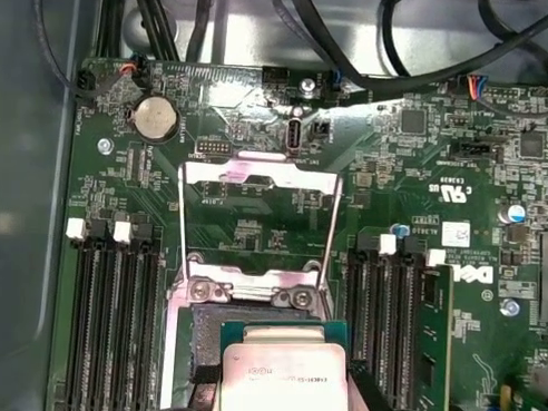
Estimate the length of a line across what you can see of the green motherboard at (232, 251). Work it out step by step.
Real size ≈ 22.4 cm
Edges: (62, 251), (539, 251)
Size in pixels = 539 - 62 = 477 px
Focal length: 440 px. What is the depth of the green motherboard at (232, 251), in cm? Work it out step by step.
Distance = focal length * real size / size in pixels = 440 * 22.4 / 477 = 20.7 cm
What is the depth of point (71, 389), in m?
0.199
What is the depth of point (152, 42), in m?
0.226
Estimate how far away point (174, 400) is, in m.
0.199
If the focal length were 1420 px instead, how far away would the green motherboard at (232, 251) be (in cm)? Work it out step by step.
Distance = focal length * real size / size in pixels = 1420 * 22.4 / 477 = 66.7 cm
